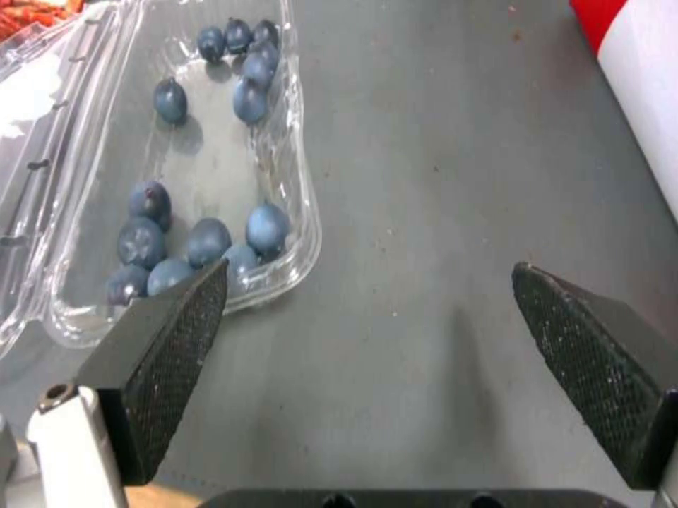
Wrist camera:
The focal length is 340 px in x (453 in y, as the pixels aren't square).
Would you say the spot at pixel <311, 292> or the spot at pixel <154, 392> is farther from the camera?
The spot at pixel <311, 292>.
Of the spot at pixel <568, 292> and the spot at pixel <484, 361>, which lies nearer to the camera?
The spot at pixel <568, 292>.
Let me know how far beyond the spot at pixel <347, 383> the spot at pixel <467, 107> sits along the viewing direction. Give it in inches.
3.5in.
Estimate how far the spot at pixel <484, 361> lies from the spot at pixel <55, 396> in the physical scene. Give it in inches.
5.5in.
